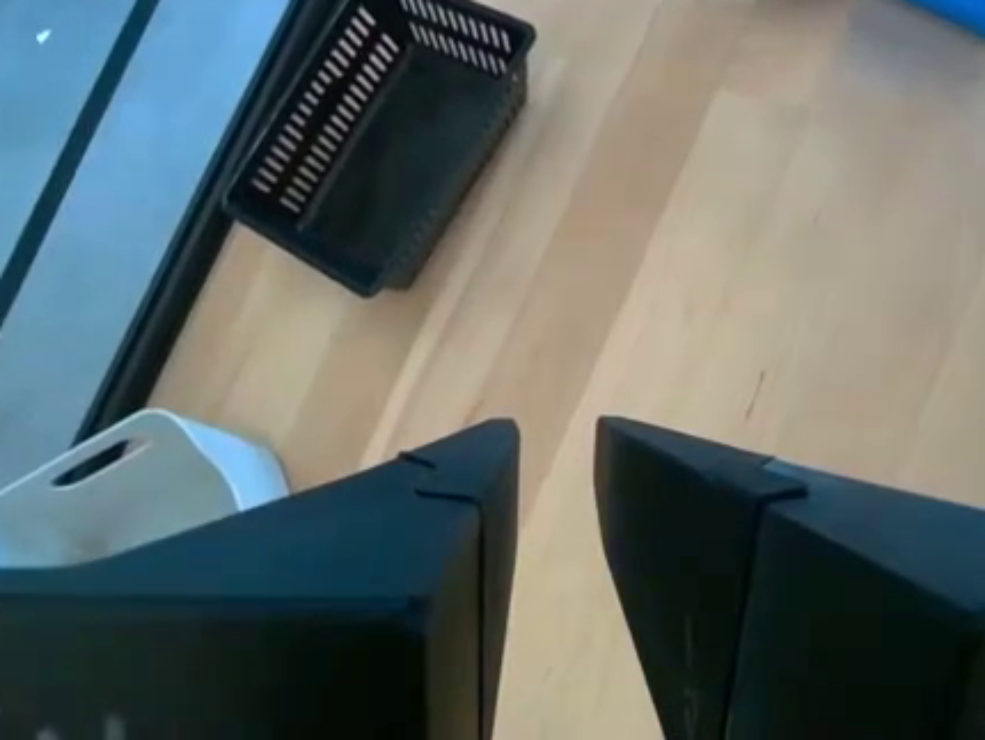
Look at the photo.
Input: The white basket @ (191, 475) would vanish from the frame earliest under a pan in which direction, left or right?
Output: right
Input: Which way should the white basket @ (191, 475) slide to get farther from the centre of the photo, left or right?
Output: left
